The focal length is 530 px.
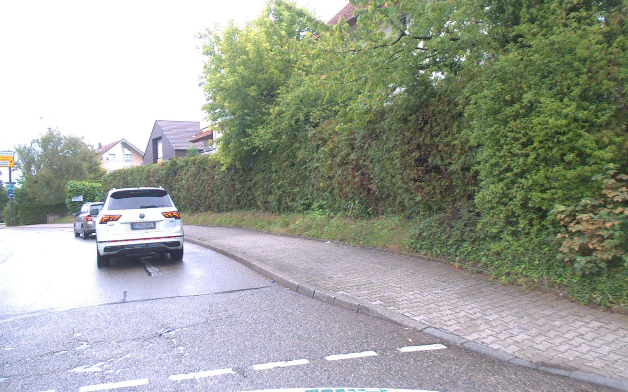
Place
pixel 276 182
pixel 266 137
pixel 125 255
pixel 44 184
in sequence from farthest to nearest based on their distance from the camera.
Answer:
pixel 44 184 → pixel 276 182 → pixel 266 137 → pixel 125 255

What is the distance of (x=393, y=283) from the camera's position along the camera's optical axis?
7.56 metres

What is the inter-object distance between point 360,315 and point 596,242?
292 cm

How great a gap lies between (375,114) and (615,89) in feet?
17.0

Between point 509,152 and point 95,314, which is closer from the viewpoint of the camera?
point 95,314

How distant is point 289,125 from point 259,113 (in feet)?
11.2

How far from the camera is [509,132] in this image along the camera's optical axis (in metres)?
7.27

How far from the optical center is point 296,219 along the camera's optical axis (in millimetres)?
16859

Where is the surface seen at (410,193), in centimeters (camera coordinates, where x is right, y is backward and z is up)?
(179, -1030, -2)

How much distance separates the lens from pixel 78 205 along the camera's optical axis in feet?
146

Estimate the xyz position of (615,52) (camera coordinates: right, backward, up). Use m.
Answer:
(3.64, -6.48, 1.65)

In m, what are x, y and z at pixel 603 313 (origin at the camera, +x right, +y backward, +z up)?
(3.14, -5.83, -1.28)

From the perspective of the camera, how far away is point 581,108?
22.3 ft

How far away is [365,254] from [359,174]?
2.68 m

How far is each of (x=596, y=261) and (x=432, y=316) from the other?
207 cm

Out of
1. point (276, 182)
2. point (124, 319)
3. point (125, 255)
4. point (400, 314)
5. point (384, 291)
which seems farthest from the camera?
point (276, 182)

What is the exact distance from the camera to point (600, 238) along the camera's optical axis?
624 centimetres

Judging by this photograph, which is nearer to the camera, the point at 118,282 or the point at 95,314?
the point at 95,314

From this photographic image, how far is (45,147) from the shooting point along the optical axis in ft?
165

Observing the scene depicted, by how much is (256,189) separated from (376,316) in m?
14.7

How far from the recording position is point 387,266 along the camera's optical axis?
29.2ft

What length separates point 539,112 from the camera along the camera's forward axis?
704 centimetres

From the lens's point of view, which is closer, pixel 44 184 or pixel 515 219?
pixel 515 219
